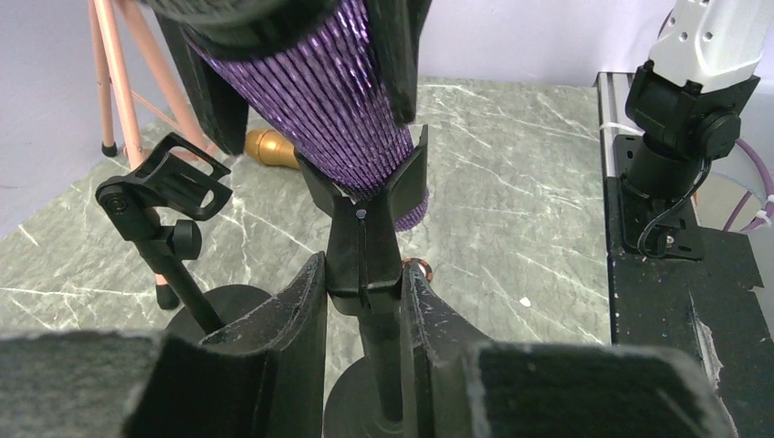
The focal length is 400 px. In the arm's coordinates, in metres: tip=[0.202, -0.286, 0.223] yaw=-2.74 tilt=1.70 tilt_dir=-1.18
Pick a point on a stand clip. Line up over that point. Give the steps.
Stand clip: at (365, 228)
Spot straight below the gripper: (369, 267)
Offset right in the image ≈ 0.000 m
Offset up in the image ≈ 0.008 m
Image right, in the arm's axes = (cos(yaw), sin(yaw)) = (cos(-2.74), sin(-2.74)) = (-0.920, -0.391)
Image up, in the arm's axes = (-sin(yaw), cos(yaw)) = (0.391, -0.920)
Move = offset right × image right + offset up × image up = 0.000 × (-0.920, -0.391) + 0.008 × (0.391, -0.920) = (0.003, -0.007) m
Target = tip + move = (0.202, -0.286) + (0.003, -0.007) = (0.205, -0.293) m
Length of the move = √(0.003² + (-0.007)²) = 0.008 m
Lined up before the move (within 0.02 m)? 0.008 < 0.02, so yes
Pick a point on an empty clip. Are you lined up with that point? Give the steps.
Empty clip: at (164, 196)
Spot straight below the gripper: (369, 267)
Offset right in the image ≈ -0.131 m
Offset up in the image ≈ 0.083 m
Image right, in the arm's axes = (cos(yaw), sin(yaw)) = (cos(-2.74), sin(-2.74)) = (-0.920, -0.391)
Image up, in the arm's axes = (-sin(yaw), cos(yaw)) = (0.391, -0.920)
Move = offset right × image right + offset up × image up = -0.131 × (-0.920, -0.391) + 0.083 × (0.391, -0.920) = (0.153, -0.025) m
Target = tip + move = (0.202, -0.286) + (0.153, -0.025) = (0.355, -0.311) m
Length of the move = √(0.153² + (-0.025)²) = 0.155 m
Lined up (within 0.02 m)? 0.155 ≥ 0.02, so no
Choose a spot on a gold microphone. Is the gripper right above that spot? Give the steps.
Gold microphone: at (274, 151)
Spot straight below the gripper: (369, 267)
Offset right in the image ≈ -0.164 m
Offset up in the image ≈ 0.342 m
Image right, in the arm's axes = (cos(yaw), sin(yaw)) = (cos(-2.74), sin(-2.74)) = (-0.920, -0.391)
Image up, in the arm's axes = (-sin(yaw), cos(yaw)) = (0.391, -0.920)
Move = offset right × image right + offset up × image up = -0.164 × (-0.920, -0.391) + 0.342 × (0.391, -0.920) = (0.285, -0.251) m
Target = tip + move = (0.202, -0.286) + (0.285, -0.251) = (0.487, -0.537) m
Length of the move = √(0.285² + (-0.251)²) = 0.380 m
Lined up (within 0.02 m)? 0.380 ≥ 0.02, so no
